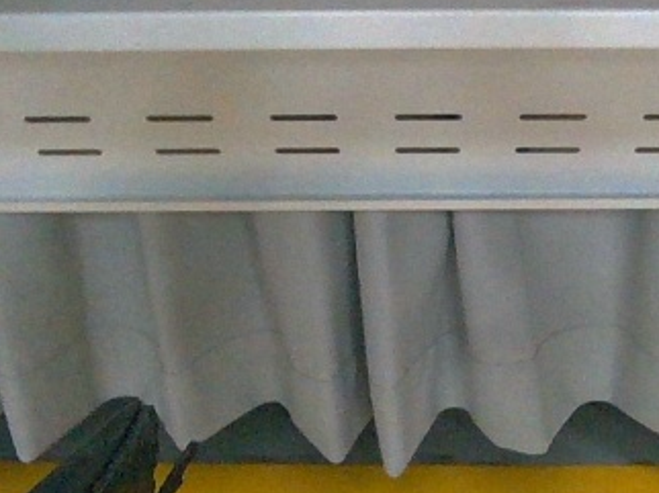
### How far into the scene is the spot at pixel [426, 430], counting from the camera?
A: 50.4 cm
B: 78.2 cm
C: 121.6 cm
B: 78.2 cm

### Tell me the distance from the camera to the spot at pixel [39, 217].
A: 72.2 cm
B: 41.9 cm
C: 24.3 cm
A: 72.2 cm

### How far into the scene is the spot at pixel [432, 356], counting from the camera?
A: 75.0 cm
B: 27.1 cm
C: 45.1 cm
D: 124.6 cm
A: 75.0 cm

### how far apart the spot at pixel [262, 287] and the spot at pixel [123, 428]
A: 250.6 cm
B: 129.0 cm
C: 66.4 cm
C: 66.4 cm

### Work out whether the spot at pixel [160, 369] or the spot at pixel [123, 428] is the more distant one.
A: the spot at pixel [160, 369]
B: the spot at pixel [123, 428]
A: the spot at pixel [160, 369]

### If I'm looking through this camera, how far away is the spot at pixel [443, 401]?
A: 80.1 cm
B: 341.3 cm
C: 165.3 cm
A: 80.1 cm

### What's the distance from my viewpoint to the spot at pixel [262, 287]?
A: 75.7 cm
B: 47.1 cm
A: 75.7 cm

